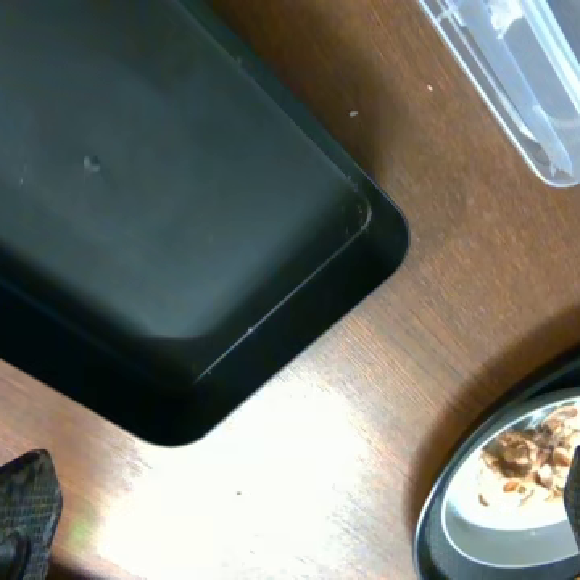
Input: how far is the black tray at (78, 182) in front of gripper along the direction its pointing
Output: 0.189m
Input: Tell me the sideways distance I'd have to cover to line up with the black tray at (78, 182).
Output: Left by 0.120m
